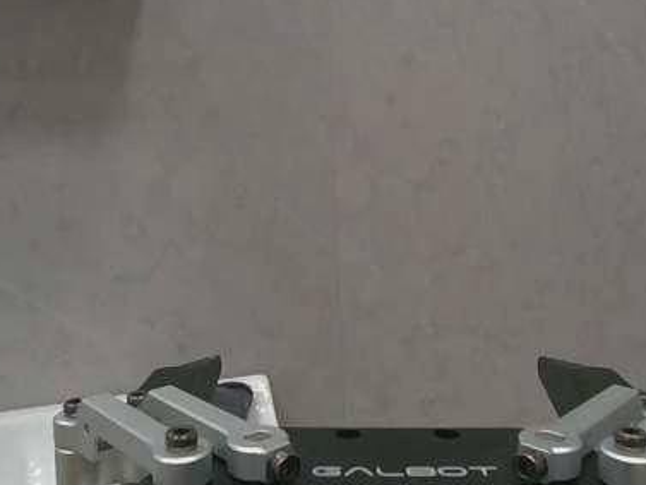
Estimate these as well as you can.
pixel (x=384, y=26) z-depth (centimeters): 61.5
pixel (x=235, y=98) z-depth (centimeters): 59.5
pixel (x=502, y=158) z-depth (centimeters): 67.5
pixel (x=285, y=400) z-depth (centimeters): 67.5
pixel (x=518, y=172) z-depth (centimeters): 68.3
